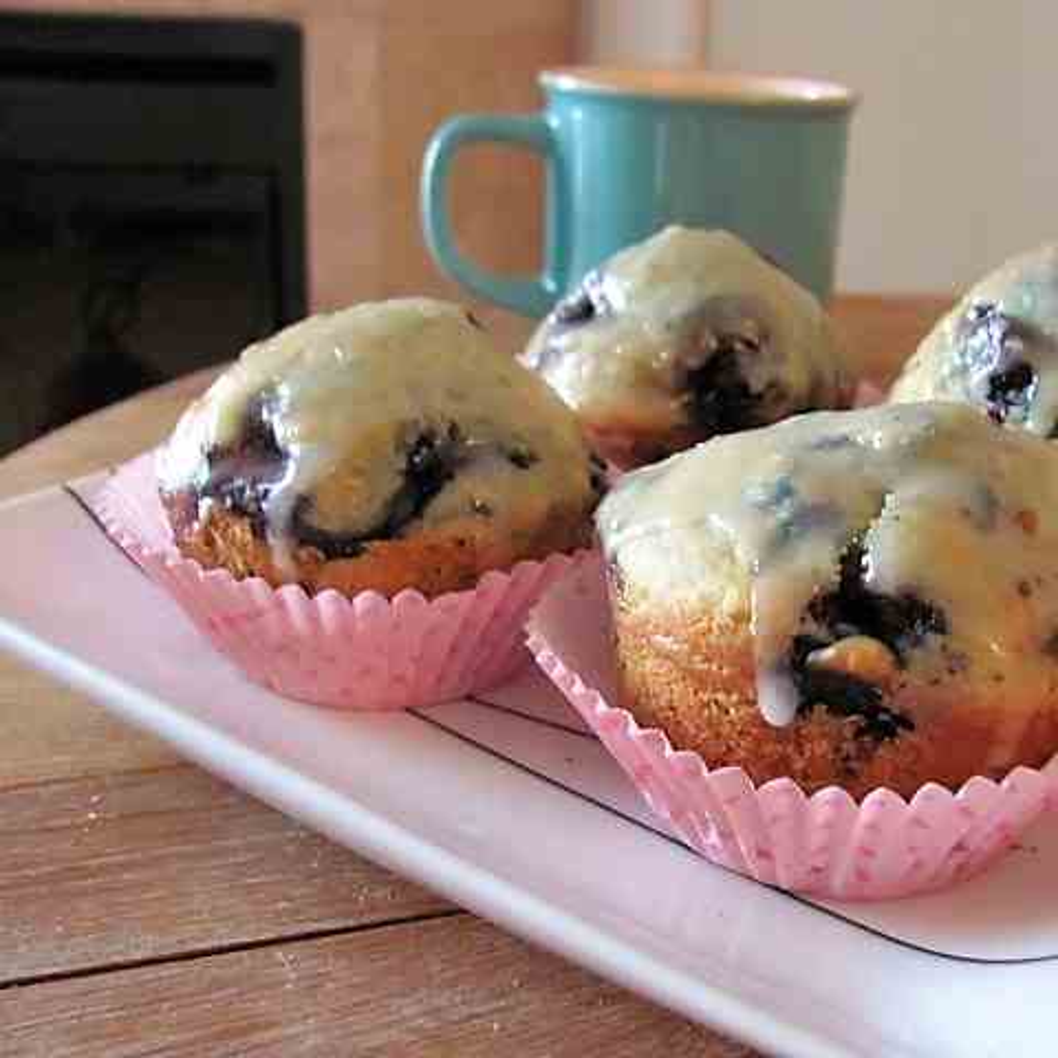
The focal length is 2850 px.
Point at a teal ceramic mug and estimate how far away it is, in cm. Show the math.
Location: (660, 173)
Endpoints: (422, 195), (845, 150)
Size in the image = √((845 - 422)² + (195 - 150)²) = 425 px
Actual size ≈ 10.2 cm
Depth = focal length · actual size / size in the image = 2850 · 10.2 / 425 = 68.4 cm
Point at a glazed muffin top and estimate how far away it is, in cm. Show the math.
Location: (375, 430)
Endpoints: (173, 435), (578, 430)
Size in the image = √((578 - 173)² + (435 - 430)²) = 405 px
Actual size ≈ 7.0 cm
Depth = focal length · actual size / size in the image = 2850 · 7.0 / 405 = 49.3 cm
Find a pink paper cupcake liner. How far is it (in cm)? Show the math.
Location: (333, 622)
Endpoints: (95, 512), (519, 666)
Size in the image = √((519 - 95)² + (666 - 512)²) = 451 px
Actual size ≈ 7.8 cm
Depth = focal length · actual size / size in the image = 2850 · 7.8 / 451 = 49.3 cm
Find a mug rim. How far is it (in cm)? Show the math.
Location: (702, 87)
Endpoints: (538, 76), (858, 98)
Size in the image = √((858 - 538)² + (98 - 76)²) = 321 px
Actual size ≈ 7.9 cm
Depth = focal length · actual size / size in the image = 2850 · 7.9 / 321 = 70.1 cm
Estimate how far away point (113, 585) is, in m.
0.531
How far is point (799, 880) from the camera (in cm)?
43.8
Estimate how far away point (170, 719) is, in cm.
47.1
